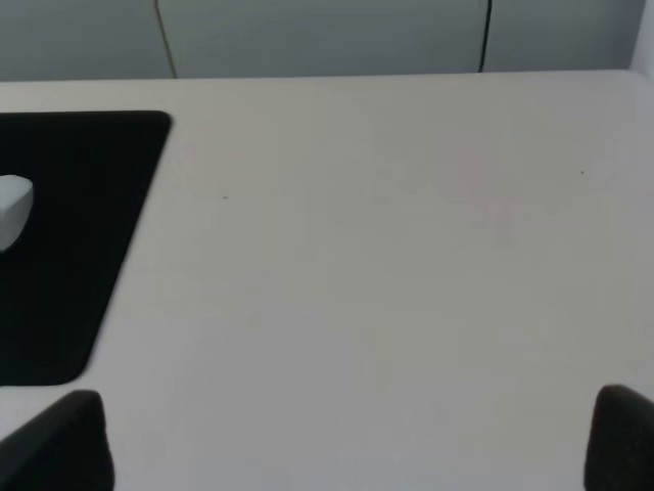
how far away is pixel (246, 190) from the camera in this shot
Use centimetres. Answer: Pixel (246, 190) sits about 55 cm away.
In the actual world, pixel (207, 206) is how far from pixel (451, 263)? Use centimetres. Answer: Around 21 cm, point to point.
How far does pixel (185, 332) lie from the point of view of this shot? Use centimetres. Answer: 45 cm, roughly.
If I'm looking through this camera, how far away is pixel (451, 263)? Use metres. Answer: Somewhere near 0.49 m.
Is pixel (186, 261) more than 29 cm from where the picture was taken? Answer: yes
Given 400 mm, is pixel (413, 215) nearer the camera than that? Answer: no
